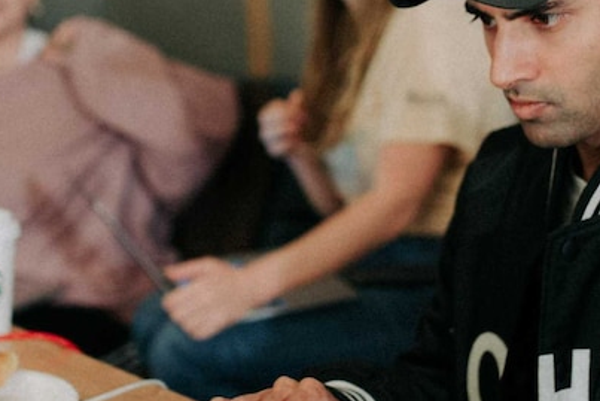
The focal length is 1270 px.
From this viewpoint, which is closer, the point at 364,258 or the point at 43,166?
the point at 364,258

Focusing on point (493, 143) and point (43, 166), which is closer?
point (493, 143)

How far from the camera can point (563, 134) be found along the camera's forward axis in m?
1.15

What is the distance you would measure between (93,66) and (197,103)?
0.23 meters

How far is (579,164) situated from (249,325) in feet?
2.86

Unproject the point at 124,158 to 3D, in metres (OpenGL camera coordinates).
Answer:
(-0.36, 0.09, -2.64)

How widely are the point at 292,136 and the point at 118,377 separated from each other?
1.12 m

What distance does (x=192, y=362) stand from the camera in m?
2.10

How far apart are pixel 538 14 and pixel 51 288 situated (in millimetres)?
1654

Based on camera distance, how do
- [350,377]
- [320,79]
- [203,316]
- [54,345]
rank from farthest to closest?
[320,79] > [203,316] > [54,345] > [350,377]

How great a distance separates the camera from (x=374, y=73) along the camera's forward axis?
2.15 meters

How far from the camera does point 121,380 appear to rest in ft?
4.18

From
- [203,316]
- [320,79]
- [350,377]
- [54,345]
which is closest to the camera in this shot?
[350,377]

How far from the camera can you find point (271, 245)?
255cm

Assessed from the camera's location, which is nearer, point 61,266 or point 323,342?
point 323,342

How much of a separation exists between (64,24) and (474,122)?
1120 millimetres

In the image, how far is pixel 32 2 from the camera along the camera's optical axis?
108 inches

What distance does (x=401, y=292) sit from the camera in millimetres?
2016

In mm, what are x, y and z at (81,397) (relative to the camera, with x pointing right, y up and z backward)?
(-206, -186, -1223)

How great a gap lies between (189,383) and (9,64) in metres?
0.96

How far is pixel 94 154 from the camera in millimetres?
2646

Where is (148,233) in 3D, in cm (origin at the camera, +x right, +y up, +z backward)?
(-31, -7, -265)

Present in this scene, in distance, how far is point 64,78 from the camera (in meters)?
2.71
